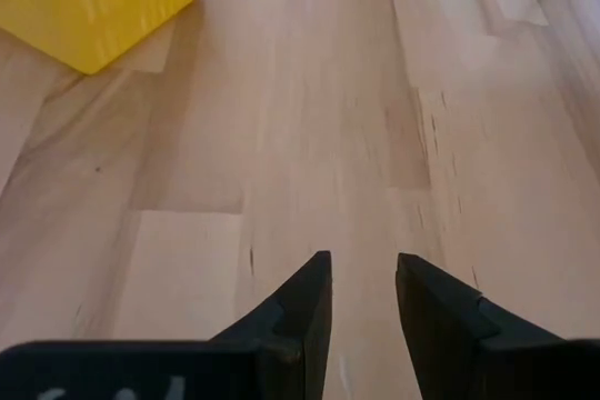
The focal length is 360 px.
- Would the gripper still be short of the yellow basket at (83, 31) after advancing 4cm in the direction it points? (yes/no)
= yes
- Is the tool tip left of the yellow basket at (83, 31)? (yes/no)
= no
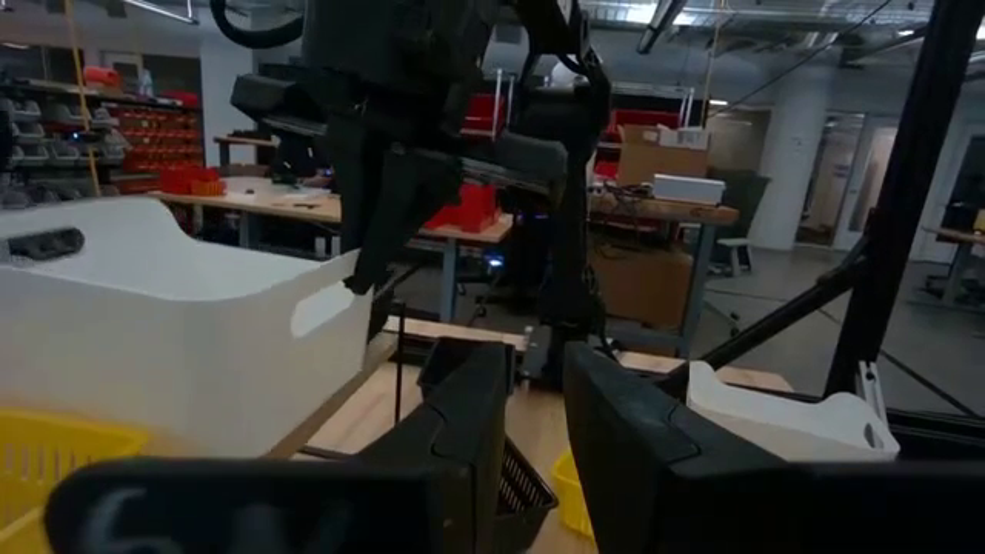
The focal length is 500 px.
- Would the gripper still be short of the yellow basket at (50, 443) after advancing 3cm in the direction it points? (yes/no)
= yes
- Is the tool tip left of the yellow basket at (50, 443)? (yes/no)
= no
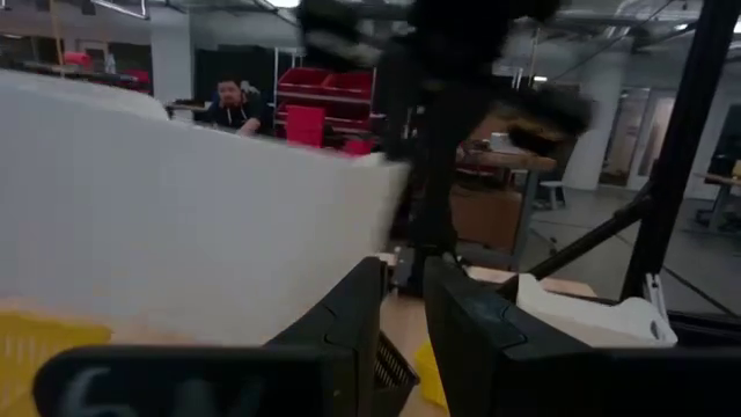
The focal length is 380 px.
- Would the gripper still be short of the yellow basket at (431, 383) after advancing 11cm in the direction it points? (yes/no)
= yes
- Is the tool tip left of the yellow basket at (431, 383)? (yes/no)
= yes
